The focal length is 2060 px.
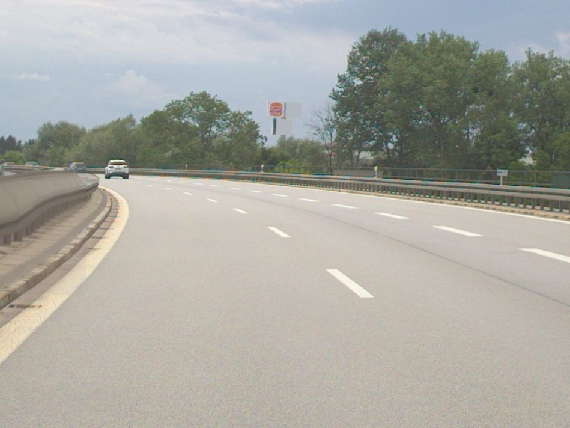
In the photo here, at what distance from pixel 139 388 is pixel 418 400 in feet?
6.30

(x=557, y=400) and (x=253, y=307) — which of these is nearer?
(x=557, y=400)

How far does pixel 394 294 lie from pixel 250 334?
5380mm

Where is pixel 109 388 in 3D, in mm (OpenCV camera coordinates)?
(-1144, 1128, 13398)

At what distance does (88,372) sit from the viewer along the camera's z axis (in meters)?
14.4

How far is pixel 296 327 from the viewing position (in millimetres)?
18231

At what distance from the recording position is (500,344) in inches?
658

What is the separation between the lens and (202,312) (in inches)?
784

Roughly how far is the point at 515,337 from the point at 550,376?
3.08m

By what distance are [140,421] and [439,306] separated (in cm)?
910

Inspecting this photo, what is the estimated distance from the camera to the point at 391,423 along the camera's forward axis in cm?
1165

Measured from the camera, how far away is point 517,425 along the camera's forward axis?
37.8ft

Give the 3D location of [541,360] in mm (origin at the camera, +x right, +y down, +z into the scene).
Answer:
(1901, 1076, 15284)

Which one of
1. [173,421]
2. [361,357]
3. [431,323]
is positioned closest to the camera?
[173,421]

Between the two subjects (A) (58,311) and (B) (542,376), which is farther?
(A) (58,311)

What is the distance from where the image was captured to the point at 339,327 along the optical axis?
1815 centimetres

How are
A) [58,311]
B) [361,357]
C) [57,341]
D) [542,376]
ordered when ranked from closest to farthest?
[542,376] < [361,357] < [57,341] < [58,311]

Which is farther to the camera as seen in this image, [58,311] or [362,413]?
[58,311]

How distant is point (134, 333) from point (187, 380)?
147 inches

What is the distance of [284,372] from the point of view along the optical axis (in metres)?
14.3

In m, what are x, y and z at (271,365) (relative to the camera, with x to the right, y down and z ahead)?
(-0.10, 1.08, 14.87)

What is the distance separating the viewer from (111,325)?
60.1 feet

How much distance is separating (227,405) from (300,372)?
1922mm
